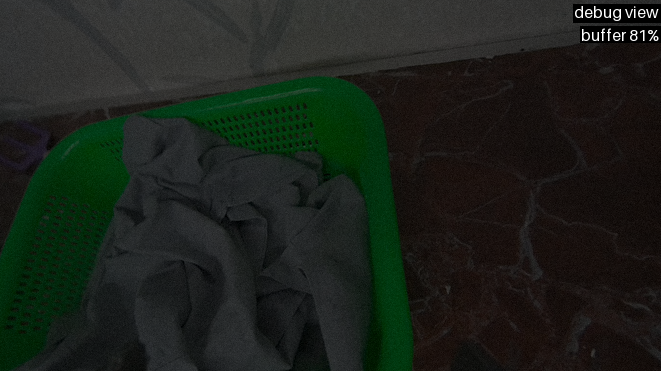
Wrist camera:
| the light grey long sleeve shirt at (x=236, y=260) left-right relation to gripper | left |
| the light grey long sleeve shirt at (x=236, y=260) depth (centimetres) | 29.5 |
